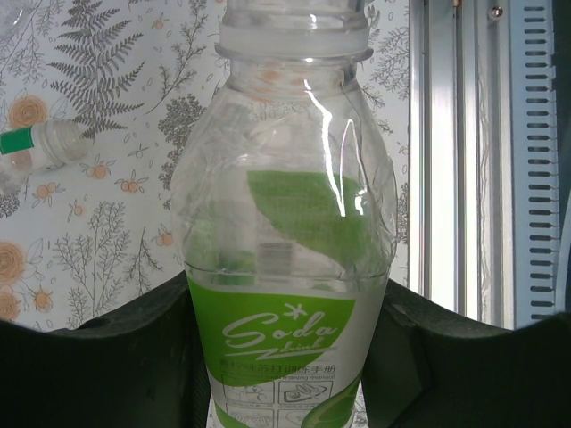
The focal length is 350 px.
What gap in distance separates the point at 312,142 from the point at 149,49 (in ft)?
1.09

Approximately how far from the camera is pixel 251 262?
78 mm

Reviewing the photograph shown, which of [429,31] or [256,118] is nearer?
[256,118]

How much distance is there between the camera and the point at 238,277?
79 millimetres

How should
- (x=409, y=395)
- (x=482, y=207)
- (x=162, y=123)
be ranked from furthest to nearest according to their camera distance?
(x=162, y=123)
(x=482, y=207)
(x=409, y=395)

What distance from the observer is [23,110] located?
13.65 inches

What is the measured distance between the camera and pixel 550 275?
0.971ft

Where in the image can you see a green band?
(13,141)

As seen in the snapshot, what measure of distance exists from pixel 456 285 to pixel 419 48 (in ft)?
0.72

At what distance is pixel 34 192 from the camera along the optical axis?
0.34 metres

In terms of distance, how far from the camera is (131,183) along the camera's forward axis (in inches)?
13.03

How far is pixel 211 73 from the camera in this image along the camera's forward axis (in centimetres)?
33.5

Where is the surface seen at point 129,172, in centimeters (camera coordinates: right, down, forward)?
(-14.5, -4.0, 33.2)

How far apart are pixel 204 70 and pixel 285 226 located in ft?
1.00

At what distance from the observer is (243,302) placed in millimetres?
81

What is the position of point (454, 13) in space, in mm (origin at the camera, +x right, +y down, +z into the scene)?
(162, -189, 325)

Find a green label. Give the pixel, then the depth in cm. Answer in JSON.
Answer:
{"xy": [285, 178], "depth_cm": 7.6}

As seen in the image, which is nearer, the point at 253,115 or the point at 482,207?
the point at 253,115

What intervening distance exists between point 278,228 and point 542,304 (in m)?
0.32
